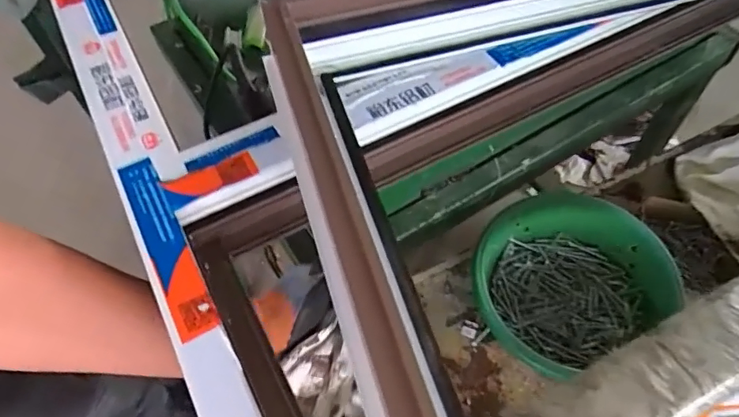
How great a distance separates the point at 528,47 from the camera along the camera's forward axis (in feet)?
1.432

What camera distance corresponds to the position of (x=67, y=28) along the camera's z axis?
0.465m

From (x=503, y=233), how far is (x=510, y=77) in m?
0.243

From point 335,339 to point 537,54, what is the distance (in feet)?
0.994

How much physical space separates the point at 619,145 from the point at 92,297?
1.507 meters

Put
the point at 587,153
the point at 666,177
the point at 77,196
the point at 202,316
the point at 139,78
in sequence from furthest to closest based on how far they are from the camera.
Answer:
the point at 587,153 → the point at 77,196 → the point at 666,177 → the point at 139,78 → the point at 202,316

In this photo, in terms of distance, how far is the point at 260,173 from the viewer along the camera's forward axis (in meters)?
0.375

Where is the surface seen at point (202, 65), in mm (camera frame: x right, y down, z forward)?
(-245, -211, 739)

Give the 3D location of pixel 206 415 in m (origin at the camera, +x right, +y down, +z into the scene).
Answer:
(-0.090, 0.114, 0.276)

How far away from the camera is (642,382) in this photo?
1.110 ft

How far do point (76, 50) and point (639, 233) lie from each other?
62.9 cm

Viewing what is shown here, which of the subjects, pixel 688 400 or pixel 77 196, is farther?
pixel 77 196

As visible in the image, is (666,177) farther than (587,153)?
No

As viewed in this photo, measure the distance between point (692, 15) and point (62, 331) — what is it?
25.68 inches

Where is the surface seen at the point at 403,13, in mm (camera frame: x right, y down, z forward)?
(29, -163, 415)

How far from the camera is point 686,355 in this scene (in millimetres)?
349

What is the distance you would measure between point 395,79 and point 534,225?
0.320 m

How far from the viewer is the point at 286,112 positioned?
39.2cm

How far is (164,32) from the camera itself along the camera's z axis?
75.7 centimetres

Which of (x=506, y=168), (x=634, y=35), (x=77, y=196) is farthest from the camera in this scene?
(x=77, y=196)

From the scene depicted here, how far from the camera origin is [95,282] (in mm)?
353

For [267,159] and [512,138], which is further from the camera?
[512,138]

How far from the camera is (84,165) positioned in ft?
2.865
